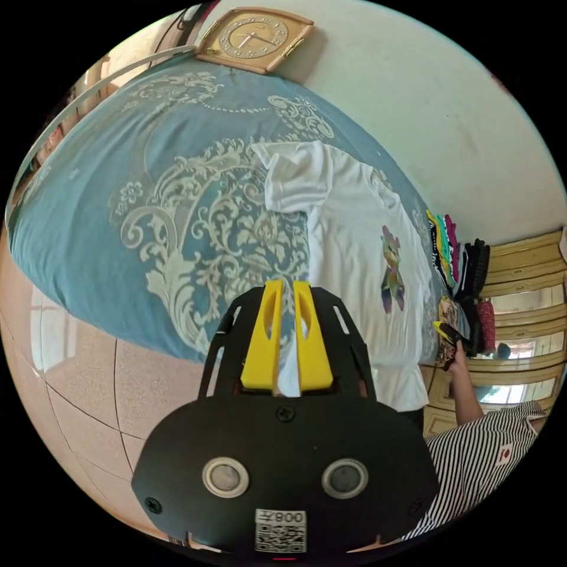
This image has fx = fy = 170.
Which object lies further away from the lens, point (309, 432) or point (200, 242)?
Point (200, 242)
If you measured straight from point (367, 160) to point (309, 432) with a ruler, what would you get (inches)?
~31.4 inches
I want the one farther from the camera, point (258, 295) or point (240, 286).
Point (240, 286)
